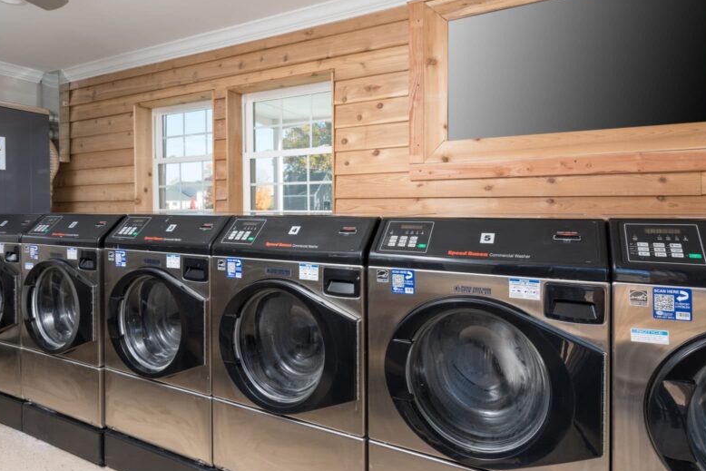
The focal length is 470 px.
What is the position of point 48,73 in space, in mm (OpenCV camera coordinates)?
(-2786, -1492, 4341)

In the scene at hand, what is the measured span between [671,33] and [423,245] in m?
1.58

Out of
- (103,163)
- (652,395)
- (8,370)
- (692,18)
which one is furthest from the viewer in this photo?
(103,163)

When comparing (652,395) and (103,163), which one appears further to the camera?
(103,163)

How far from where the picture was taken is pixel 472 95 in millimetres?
2472

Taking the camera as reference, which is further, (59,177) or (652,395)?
(59,177)

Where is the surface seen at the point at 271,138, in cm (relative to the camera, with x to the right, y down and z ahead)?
(-60, -72, 346)

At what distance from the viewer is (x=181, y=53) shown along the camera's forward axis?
3592 millimetres

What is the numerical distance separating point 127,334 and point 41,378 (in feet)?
2.72

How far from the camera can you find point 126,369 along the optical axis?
2334 millimetres

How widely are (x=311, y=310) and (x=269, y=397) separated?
44 centimetres

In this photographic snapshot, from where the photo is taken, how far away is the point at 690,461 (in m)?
1.19

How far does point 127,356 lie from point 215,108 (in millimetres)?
1911

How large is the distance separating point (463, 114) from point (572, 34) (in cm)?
64

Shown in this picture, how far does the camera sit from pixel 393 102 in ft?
8.95

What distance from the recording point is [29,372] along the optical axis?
9.09 feet

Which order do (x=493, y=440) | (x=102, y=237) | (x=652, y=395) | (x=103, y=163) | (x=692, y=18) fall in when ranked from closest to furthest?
(x=652, y=395) < (x=493, y=440) < (x=692, y=18) < (x=102, y=237) < (x=103, y=163)

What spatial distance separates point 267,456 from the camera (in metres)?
1.92

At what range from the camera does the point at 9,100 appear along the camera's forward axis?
4283mm

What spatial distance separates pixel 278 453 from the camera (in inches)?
74.3

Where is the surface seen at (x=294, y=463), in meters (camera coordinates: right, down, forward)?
(-0.23, 0.89, 1.85)

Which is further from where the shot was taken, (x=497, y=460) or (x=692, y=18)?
(x=692, y=18)

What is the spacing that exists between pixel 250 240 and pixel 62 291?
4.92ft
